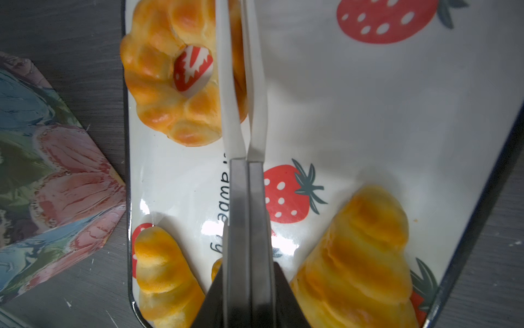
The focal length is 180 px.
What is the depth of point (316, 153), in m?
0.14
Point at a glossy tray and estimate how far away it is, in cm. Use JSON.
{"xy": [395, 107], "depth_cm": 11.5}
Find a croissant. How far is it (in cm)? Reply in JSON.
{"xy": [172, 295], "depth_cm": 17.3}
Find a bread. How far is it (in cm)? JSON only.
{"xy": [352, 287], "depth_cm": 10.8}
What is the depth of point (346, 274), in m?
0.11
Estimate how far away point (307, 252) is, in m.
0.15
